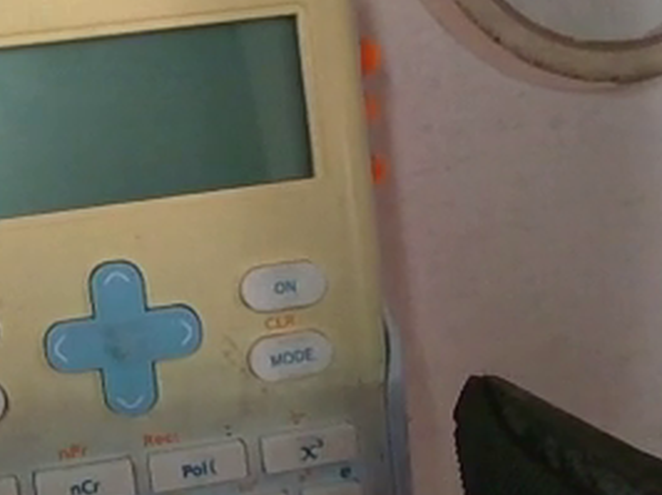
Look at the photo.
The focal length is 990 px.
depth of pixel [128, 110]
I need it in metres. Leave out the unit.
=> 0.133
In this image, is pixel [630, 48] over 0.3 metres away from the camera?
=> no
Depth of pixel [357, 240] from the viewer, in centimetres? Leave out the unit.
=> 14.3
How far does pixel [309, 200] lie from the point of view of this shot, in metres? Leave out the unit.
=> 0.141
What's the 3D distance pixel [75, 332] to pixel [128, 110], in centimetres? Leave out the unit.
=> 3.1
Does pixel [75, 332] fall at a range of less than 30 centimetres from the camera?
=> yes
